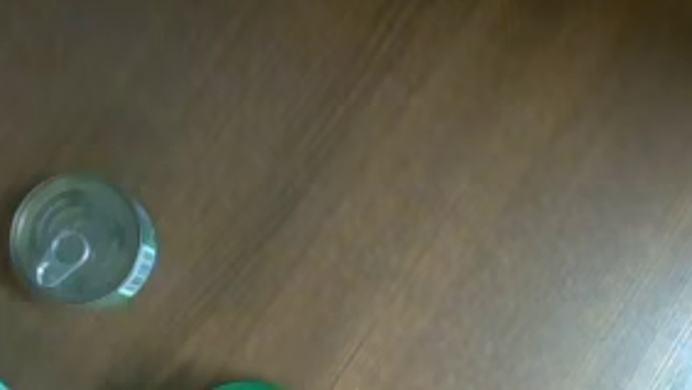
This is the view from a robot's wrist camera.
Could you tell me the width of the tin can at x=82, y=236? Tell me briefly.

Just about 8.0 cm.

